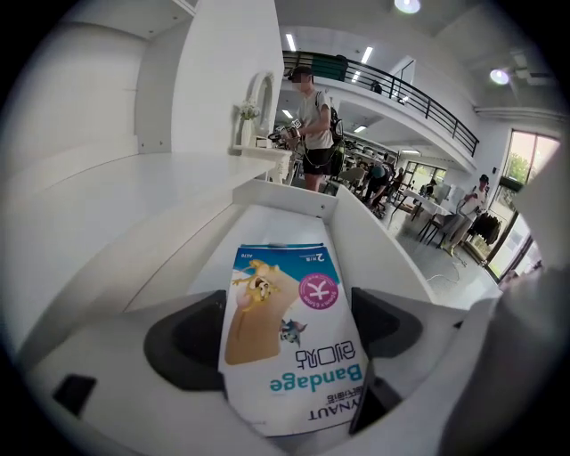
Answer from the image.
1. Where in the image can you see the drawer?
(294, 213)
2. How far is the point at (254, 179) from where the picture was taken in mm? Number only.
342
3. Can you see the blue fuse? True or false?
false
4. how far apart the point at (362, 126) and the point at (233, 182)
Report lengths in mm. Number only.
5749
